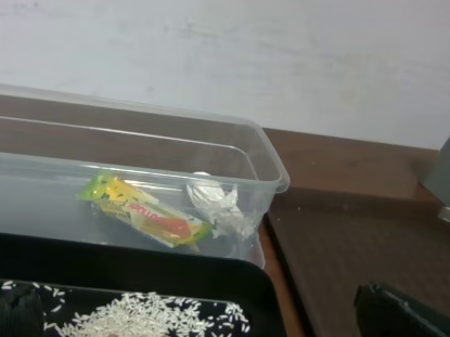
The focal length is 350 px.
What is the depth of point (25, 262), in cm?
26.7
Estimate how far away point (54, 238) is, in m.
0.263
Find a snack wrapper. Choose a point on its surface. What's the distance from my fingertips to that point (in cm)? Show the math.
Where the fingertips would meet: pixel (193, 301), depth ≈ 9.5 cm
Snack wrapper: pixel (125, 203), depth ≈ 27.0 cm
Ahead = object depth − fingertip depth = 27.0 − 9.5 = 17.5 cm
Right of the fingertips ≈ -5.4 cm
Down from the fingertips ≈ -1.4 cm
Total distance = √(ahead² + right² + down²) = √(17.5² + (-5.4)² + (-1.4)²) = 18.4 cm
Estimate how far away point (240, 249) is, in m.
0.318
